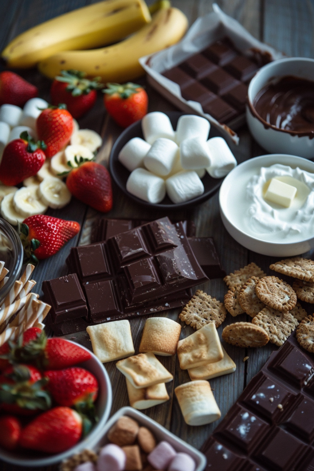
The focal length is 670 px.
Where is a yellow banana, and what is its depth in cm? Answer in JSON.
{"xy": [121, 51], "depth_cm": 69.6}
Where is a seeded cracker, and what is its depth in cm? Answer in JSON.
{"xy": [203, 311], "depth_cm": 54.6}
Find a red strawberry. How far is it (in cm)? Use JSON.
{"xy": [53, 431], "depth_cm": 43.0}
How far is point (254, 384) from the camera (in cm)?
50.5
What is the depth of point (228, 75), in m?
0.672
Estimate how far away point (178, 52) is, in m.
0.688
